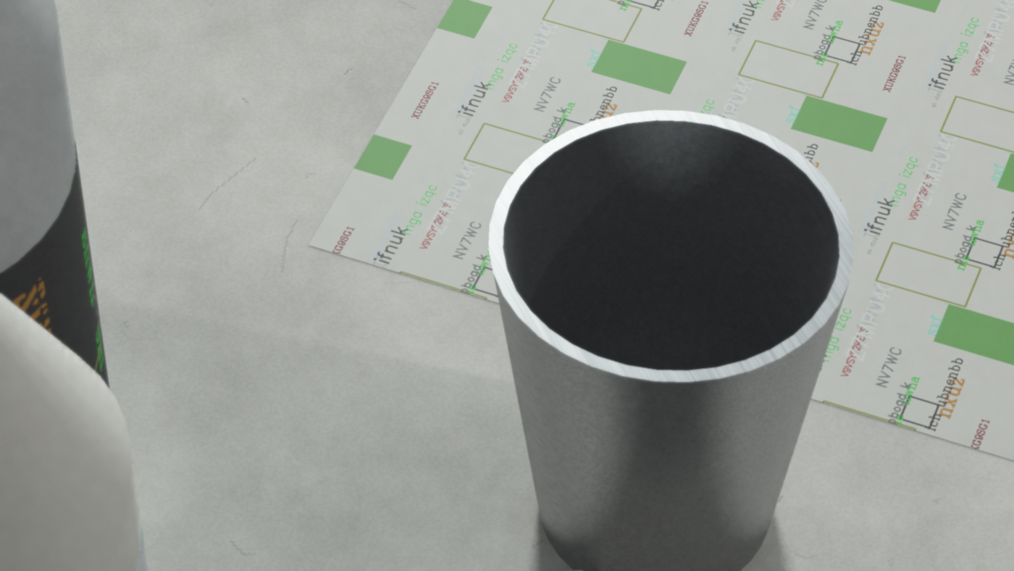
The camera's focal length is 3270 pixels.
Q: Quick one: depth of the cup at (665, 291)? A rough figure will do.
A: 0.76 meters
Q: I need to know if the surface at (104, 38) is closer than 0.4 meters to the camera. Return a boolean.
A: False
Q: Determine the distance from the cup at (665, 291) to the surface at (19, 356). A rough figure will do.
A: 0.24 meters
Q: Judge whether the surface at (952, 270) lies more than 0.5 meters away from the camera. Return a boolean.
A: True
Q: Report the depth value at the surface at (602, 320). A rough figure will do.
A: 0.76 meters
